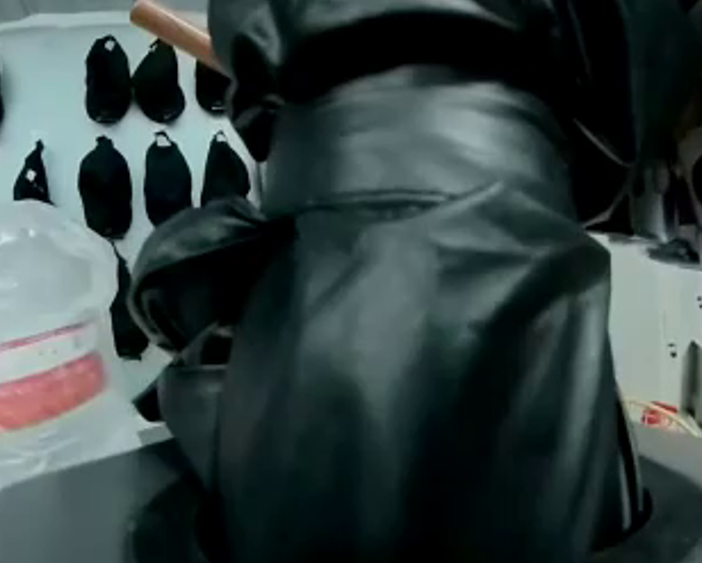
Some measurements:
What distance is there between pixel (659, 329) and pixel (119, 299), in mm? Return JSON.
Answer:
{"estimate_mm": 1636}
Any idea how far pixel (671, 336) is from pixel (632, 315), in mm? Return JSON.
Answer:
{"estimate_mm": 196}
How far away from the viewer does pixel (632, 315) sit, in mm? Return JSON.
Answer:
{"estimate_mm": 940}
What's the range from the camera to pixel (659, 329), in mm? Return JSON.
Answer:
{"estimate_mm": 861}
Can you tell how far pixel (144, 126) is from the camera, in mm? Return JSON.
Answer:
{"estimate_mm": 915}
what is distance of pixel (140, 126) to the camera
Use mm. Return JSON.
Answer:
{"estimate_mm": 911}
